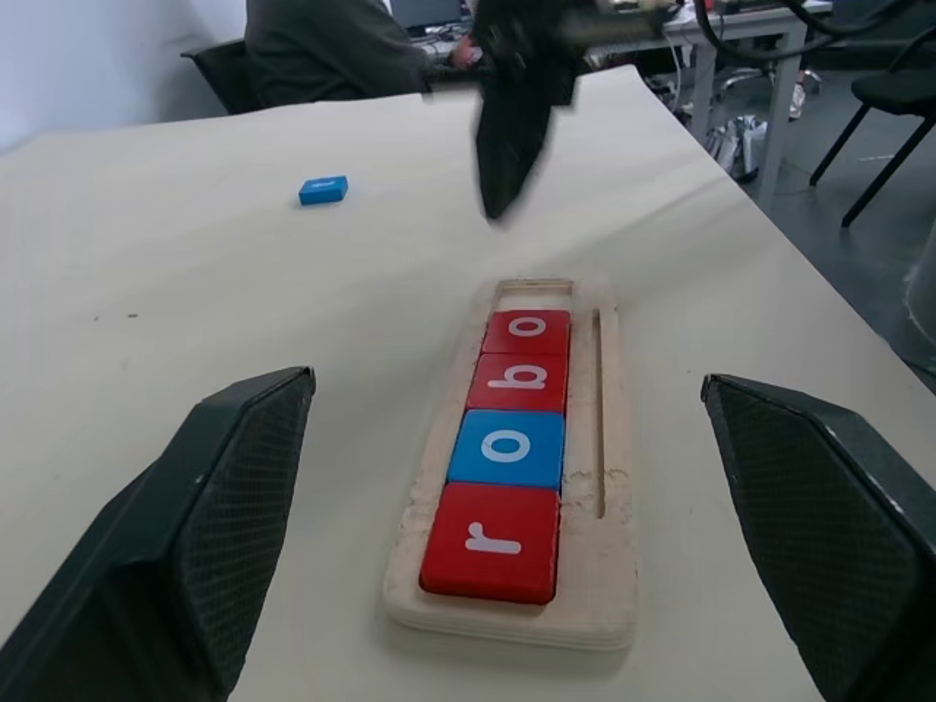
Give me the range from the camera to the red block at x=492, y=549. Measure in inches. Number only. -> 5.2
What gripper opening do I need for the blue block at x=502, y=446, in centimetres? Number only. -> 2.9
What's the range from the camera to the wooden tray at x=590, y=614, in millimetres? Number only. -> 120
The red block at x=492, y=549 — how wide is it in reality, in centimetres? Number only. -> 2.9
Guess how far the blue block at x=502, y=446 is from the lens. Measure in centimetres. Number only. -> 15.7
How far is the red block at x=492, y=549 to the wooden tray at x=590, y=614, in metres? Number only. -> 0.025
